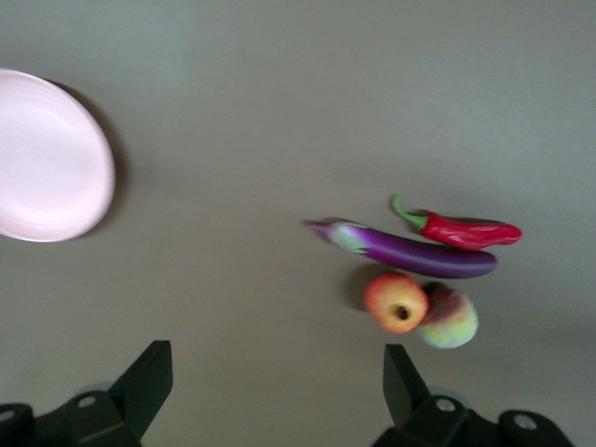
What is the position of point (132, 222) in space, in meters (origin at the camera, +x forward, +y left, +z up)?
(0.463, 0.217, 0.007)

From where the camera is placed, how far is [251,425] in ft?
1.878

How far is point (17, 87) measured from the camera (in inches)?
15.60

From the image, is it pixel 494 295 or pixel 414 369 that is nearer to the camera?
pixel 414 369

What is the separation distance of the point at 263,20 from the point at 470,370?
0.559m

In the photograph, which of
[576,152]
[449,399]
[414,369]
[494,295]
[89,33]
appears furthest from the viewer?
[494,295]

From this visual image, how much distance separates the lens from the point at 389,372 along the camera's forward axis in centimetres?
14.1

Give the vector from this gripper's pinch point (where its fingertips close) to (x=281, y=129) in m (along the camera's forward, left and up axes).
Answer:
(0.268, 0.013, 0.179)

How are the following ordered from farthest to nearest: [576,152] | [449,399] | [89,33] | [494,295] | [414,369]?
[494,295]
[576,152]
[89,33]
[414,369]
[449,399]

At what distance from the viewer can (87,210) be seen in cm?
44.2

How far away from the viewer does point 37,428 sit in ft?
0.326

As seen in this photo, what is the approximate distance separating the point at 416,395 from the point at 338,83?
0.374 metres

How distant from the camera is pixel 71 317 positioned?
506 millimetres

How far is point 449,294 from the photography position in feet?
1.513

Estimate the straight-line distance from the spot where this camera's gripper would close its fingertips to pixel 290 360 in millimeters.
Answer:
396

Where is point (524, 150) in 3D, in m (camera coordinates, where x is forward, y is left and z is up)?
(0.447, -0.280, 0.096)

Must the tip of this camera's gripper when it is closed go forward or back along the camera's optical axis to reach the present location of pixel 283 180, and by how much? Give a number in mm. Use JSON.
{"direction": "forward", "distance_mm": 288}

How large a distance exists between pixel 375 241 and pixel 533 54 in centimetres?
28.1

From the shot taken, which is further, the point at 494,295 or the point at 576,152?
the point at 494,295

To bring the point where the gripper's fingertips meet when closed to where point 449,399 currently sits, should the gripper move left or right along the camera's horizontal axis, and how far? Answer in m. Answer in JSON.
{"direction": "right", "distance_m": 0.055}

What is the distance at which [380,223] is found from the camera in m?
0.474

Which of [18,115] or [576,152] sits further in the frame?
[576,152]

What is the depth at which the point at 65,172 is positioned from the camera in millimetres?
433

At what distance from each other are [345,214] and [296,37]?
216 millimetres

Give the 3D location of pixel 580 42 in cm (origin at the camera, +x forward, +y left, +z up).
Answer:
(41.0, -31.9, 21.1)

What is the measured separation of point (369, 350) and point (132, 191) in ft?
1.298

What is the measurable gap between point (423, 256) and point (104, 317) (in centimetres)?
44.3
